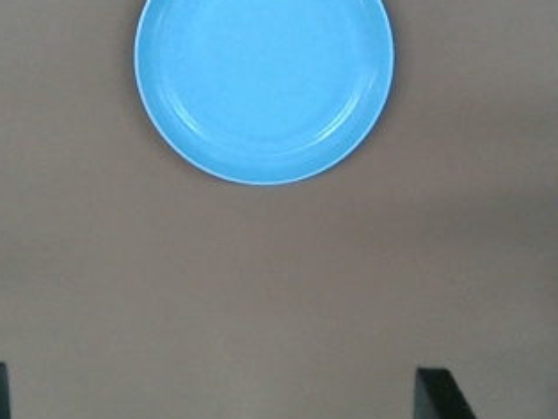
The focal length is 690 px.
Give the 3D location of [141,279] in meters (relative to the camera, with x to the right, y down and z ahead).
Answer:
(-0.119, 0.060, 0.602)

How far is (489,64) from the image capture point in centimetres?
54.4

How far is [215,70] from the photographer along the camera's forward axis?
0.536 meters

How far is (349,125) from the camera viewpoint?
548 millimetres

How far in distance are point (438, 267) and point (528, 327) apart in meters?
0.102

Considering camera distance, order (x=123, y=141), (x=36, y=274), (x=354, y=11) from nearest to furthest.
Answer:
1. (x=354, y=11)
2. (x=123, y=141)
3. (x=36, y=274)

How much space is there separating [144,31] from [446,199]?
0.283 metres

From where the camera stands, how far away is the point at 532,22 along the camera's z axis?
533mm

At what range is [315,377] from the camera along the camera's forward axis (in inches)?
25.09

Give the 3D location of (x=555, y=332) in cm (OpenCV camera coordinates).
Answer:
(24.4, 10.8, 62.6)

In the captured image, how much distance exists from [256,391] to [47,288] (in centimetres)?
20.8

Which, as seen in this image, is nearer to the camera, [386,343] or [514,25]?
[514,25]

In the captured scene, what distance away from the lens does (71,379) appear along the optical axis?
0.634 metres

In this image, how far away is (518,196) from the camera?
22.92 inches

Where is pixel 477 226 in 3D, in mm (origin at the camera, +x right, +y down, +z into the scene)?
(167, 13, 590)

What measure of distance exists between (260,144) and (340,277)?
0.139 m

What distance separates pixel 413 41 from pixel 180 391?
370 millimetres

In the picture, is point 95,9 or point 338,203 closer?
point 95,9

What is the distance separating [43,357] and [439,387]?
552 millimetres

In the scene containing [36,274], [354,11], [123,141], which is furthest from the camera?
[36,274]

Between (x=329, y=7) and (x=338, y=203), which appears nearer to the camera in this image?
(x=329, y=7)

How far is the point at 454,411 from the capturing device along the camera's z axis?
132mm

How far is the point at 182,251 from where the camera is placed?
23.37 inches
